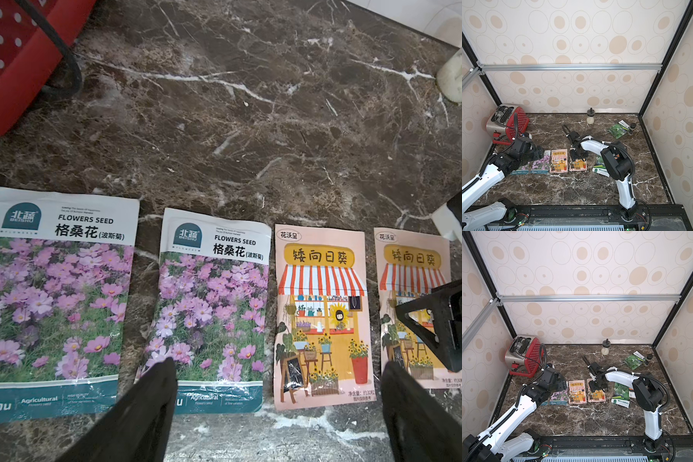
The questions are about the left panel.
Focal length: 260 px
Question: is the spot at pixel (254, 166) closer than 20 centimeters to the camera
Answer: Nope

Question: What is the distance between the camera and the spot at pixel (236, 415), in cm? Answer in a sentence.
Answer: Measured from the camera, the spot at pixel (236, 415) is 24.2 centimeters away.

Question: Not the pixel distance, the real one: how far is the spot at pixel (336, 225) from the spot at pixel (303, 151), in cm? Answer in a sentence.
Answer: The distance separating the spot at pixel (336, 225) and the spot at pixel (303, 151) is roughly 9.6 centimeters.

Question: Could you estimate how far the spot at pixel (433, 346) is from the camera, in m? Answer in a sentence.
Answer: Along the camera's viewing axis, the spot at pixel (433, 346) is 0.221 meters out.

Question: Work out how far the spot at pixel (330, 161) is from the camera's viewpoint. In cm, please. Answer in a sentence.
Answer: Along the camera's viewing axis, the spot at pixel (330, 161) is 31.3 centimeters out.

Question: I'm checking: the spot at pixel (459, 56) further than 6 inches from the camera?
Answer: Yep

